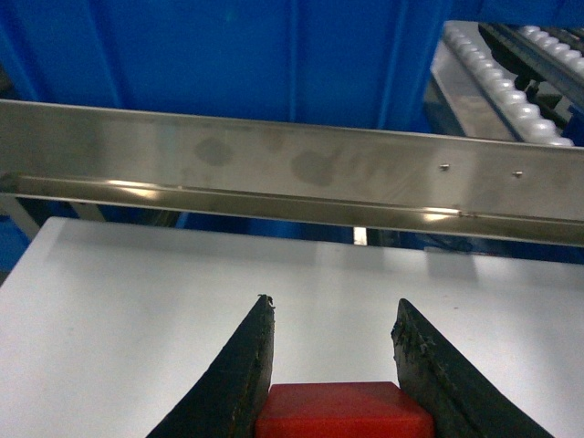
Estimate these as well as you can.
Operator: So is the white table at pixel (138,311) further from the camera than 30 inches, would you say?
Robot: no
Operator: Quick one: depth of the blue crate at pixel (275,55)? Answer in inches.
Robot: 10.1 inches
Operator: Hey, which is nearer the camera, the red magnetic block at pixel (342,411) or the steel beam at pixel (292,168)?
Robot: the red magnetic block
